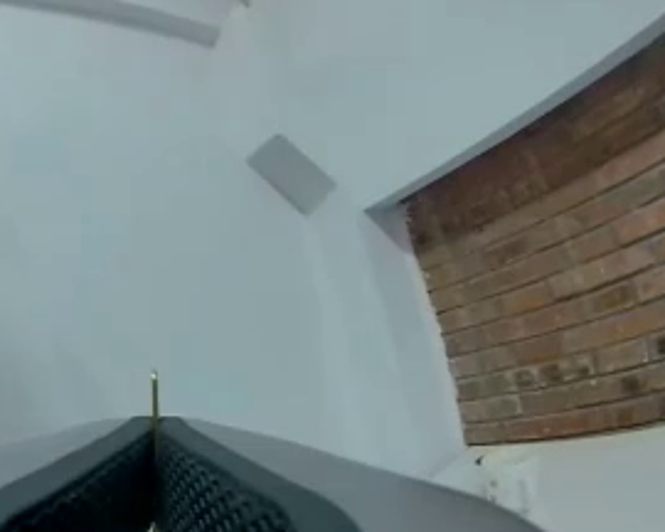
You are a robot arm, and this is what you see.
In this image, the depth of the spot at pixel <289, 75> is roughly 108 cm.
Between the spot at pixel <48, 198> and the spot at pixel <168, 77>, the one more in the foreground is the spot at pixel <48, 198>.
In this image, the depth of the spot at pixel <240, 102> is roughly 104 cm.
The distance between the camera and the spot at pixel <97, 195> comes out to 67 cm.
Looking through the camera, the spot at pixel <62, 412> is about 49 cm away.
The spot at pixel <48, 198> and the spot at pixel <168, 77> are 58 cm apart.
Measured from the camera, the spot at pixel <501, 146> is 95 cm away.
